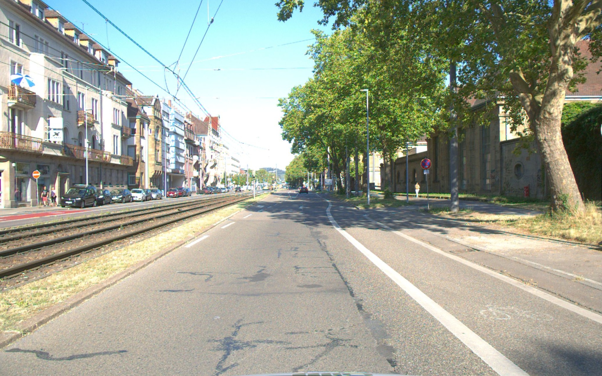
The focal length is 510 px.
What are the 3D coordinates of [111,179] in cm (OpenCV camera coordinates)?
(-2482, -66, 6474)

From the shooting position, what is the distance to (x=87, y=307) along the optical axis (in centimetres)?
634

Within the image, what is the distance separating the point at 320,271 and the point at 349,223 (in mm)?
12460

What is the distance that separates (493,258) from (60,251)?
1043 centimetres

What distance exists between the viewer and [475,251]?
12.6 meters

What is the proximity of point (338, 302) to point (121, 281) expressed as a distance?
359 cm

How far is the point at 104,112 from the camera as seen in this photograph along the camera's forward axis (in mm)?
61548

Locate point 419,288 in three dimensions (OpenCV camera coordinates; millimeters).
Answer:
(1764, 1528, 7841)

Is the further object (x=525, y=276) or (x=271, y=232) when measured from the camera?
(x=271, y=232)

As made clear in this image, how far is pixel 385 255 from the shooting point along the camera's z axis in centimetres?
1173

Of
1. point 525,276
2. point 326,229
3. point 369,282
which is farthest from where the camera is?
point 326,229

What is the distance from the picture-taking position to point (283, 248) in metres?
12.9

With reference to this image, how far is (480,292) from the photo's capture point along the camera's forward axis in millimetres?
7654

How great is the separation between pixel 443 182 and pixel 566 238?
149 feet

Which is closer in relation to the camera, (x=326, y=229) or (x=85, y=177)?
(x=326, y=229)

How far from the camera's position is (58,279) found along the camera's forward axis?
8164 millimetres

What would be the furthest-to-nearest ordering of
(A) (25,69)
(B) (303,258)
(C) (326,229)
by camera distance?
1. (A) (25,69)
2. (C) (326,229)
3. (B) (303,258)

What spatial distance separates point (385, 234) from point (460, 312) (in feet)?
36.1

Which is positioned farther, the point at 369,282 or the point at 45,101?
the point at 45,101

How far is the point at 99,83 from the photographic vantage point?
200ft

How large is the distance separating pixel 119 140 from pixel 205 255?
58.5 metres

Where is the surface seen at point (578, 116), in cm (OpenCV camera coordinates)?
(1624, -391, 3012)

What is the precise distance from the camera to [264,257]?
1114 cm
